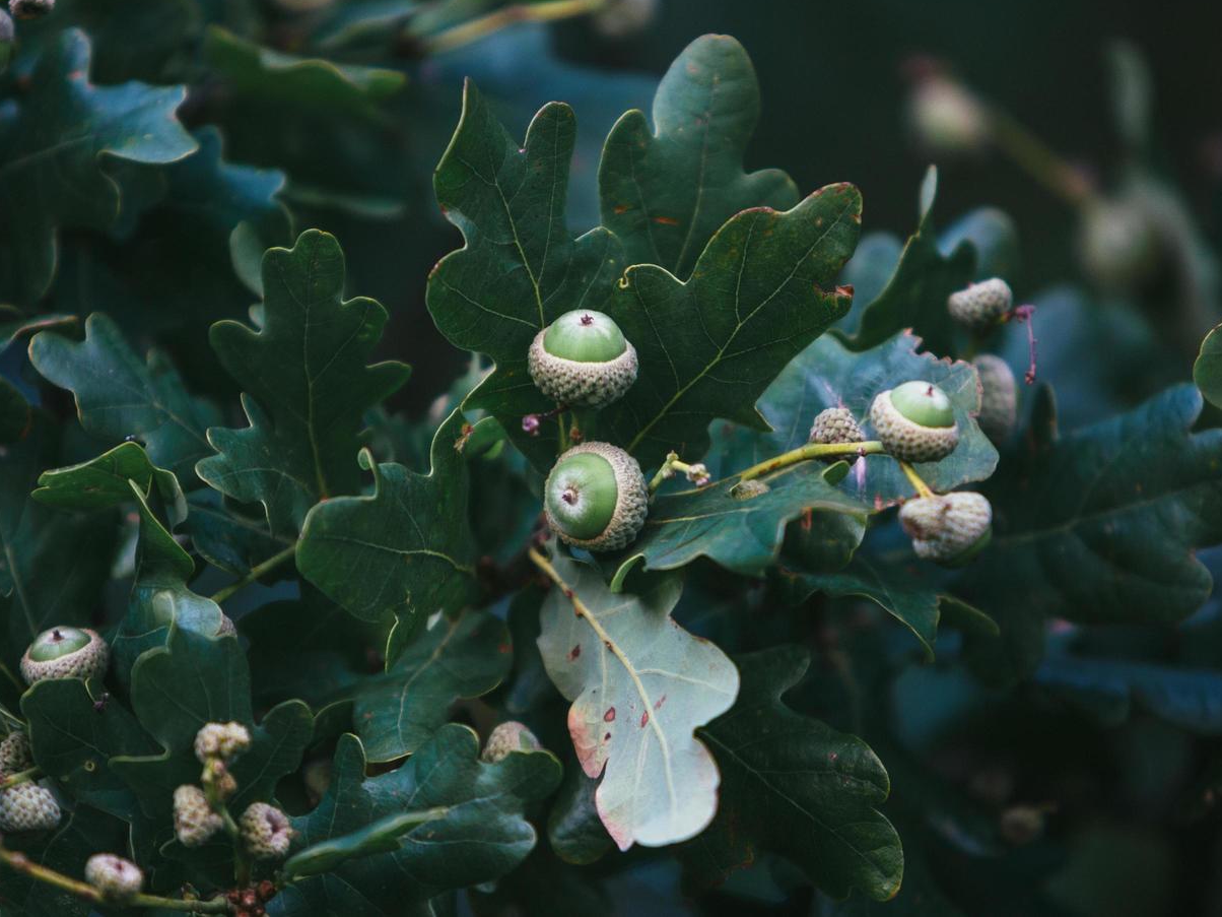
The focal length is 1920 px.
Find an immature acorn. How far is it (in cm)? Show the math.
Pixel: (583, 359)
Endpoints: (526, 354), (639, 366)
Size in the image = sqrt((639 - 526)**2 + (366 - 354)**2) = 114 px
Actual size ~ 1.6 cm
Distance from the camera = focal length * actual size / size in the image = 1920 * 1.6 / 114 = 26.9 cm
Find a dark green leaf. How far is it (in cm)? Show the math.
Pixel: (300, 385)
Endpoints: (273, 531), (327, 236)
Size in the image = sqrt((327 - 273)**2 + (531 - 236)**2) = 300 px
Actual size ~ 4.5 cm
Distance from the camera = focal length * actual size / size in the image = 1920 * 4.5 / 300 = 28.8 cm
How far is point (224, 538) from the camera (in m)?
0.290
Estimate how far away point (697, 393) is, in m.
0.286
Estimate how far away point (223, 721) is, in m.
0.262
